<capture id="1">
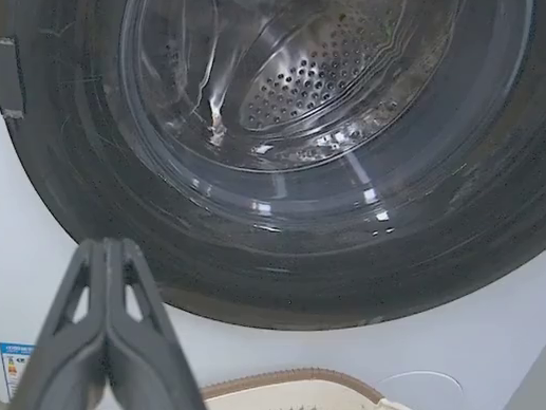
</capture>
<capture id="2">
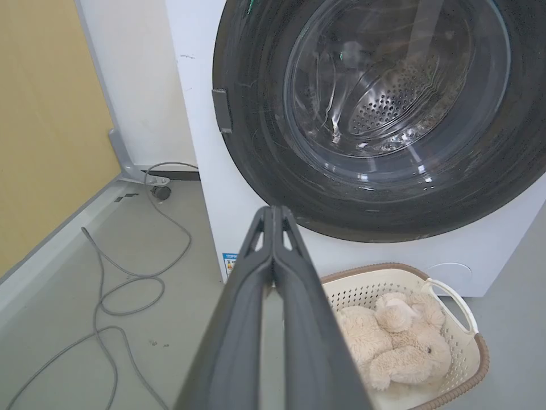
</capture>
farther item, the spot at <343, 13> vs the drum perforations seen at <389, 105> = drum perforations seen at <389, 105>
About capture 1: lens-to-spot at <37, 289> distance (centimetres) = 50.8
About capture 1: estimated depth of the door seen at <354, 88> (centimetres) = 50.3
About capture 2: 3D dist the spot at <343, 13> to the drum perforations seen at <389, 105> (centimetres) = 15.9
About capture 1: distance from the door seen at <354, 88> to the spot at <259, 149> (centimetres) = 9.8
